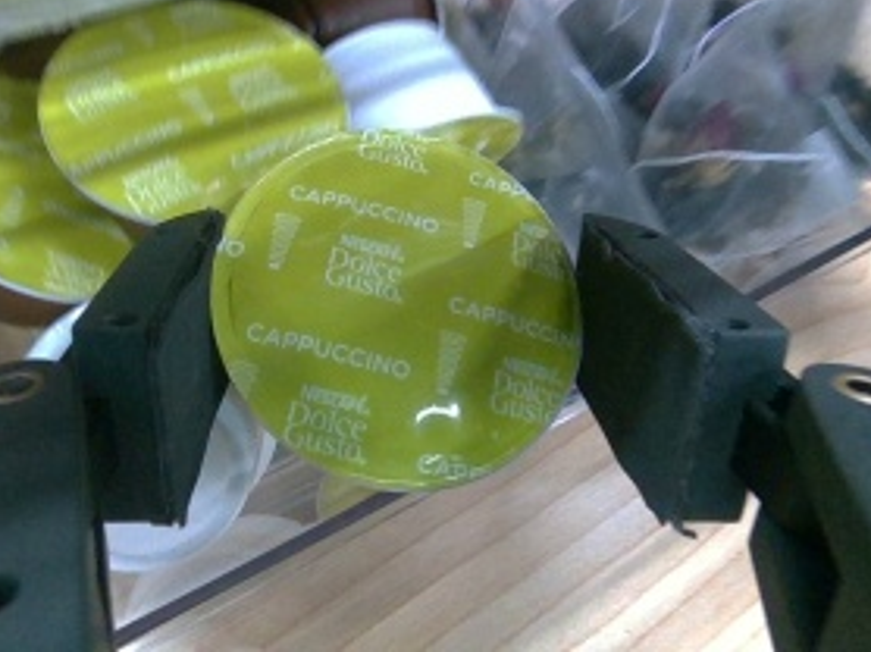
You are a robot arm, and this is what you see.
The green-lidded cappuccino capsule is at a depth of 8.6 cm.
The green-lidded cappuccino capsule is approximately 4.7 cm in width.
